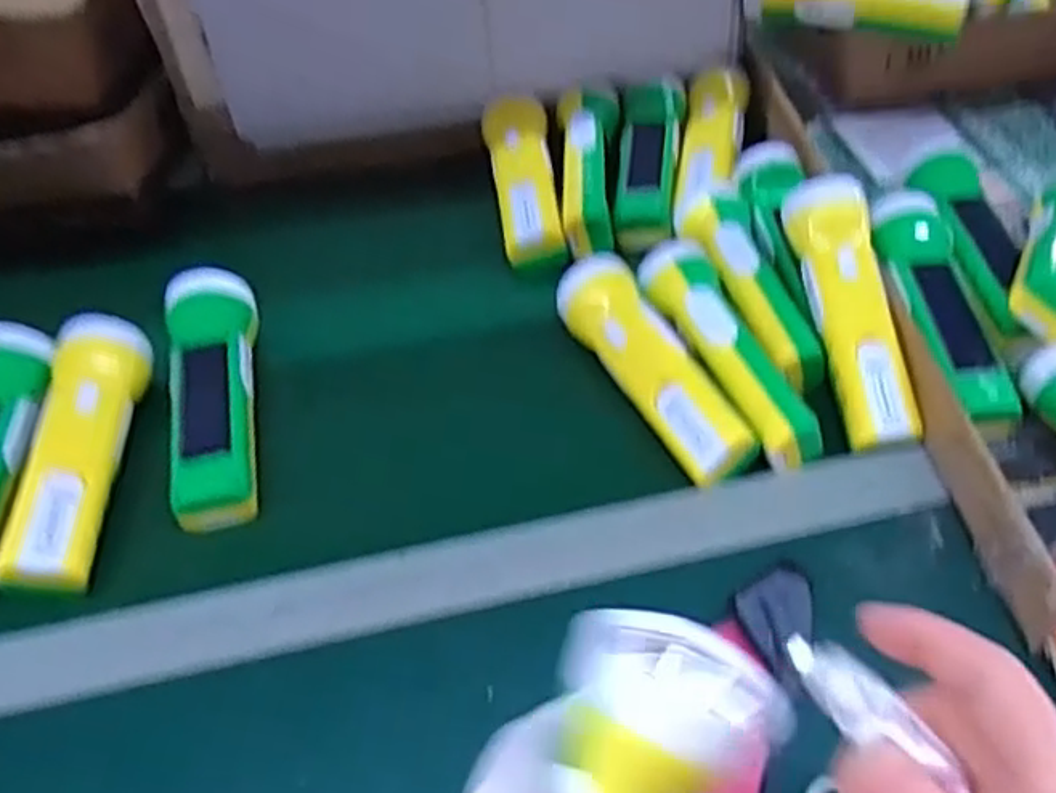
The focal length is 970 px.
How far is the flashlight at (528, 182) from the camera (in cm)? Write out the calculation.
Edge pixels: (510, 97), (536, 267)
Physical size ~ 13.0 cm
Size in the image = sqrt((536 - 510)**2 + (267 - 97)**2) = 172 px
Distance = focal length * physical size / size in the image = 970 * 13.0 / 172 = 73.3 cm
